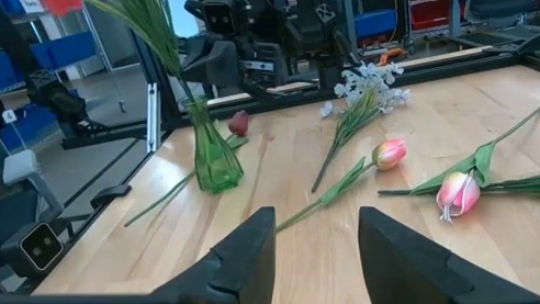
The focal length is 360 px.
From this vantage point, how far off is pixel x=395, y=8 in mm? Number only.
3835
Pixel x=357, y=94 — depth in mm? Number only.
630
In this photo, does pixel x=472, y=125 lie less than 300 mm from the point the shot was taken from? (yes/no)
No.
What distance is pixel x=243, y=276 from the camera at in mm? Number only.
63
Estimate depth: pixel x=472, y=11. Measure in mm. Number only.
3230
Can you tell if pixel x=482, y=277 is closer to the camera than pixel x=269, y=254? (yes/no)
Yes.
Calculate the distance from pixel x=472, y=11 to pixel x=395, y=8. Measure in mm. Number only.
837
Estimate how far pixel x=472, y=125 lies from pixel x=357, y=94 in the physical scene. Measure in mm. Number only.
203
